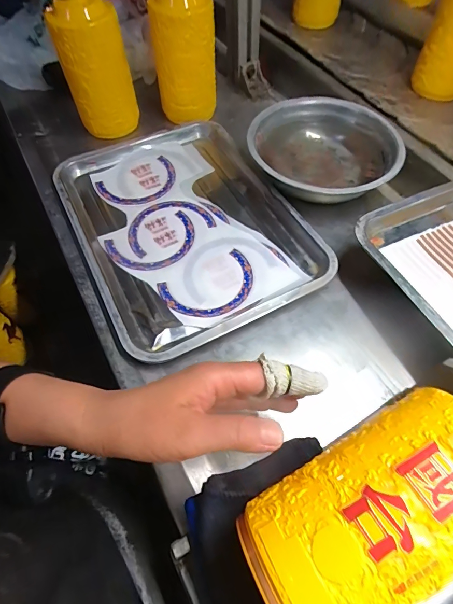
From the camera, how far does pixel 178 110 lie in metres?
0.572

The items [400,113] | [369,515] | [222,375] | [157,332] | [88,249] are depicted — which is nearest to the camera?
[369,515]

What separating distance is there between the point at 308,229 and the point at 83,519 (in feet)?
1.246

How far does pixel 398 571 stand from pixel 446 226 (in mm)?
367

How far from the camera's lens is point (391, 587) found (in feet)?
0.578

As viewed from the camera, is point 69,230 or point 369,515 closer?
point 369,515

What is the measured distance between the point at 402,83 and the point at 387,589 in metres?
0.722

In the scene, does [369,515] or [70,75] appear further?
[70,75]

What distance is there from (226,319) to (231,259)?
0.309 ft

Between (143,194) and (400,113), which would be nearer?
(143,194)

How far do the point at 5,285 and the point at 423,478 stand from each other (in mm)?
810

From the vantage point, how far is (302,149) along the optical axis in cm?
54.1

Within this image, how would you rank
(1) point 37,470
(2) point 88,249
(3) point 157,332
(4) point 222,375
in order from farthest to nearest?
1. (2) point 88,249
2. (3) point 157,332
3. (1) point 37,470
4. (4) point 222,375

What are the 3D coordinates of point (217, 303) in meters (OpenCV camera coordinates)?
(-0.010, 0.002, 0.408)

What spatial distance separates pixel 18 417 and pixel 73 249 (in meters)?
0.259

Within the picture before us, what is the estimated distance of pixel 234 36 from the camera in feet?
2.302

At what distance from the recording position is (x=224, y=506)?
24.9cm

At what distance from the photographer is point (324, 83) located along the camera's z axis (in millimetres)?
565

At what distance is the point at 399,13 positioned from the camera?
757 mm

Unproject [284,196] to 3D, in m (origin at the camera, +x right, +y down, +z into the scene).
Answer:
(0.078, -0.142, 0.481)

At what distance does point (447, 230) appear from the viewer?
413mm

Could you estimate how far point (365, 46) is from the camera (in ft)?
2.290

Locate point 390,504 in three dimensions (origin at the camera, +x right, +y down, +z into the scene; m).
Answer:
(0.086, 0.106, 0.187)
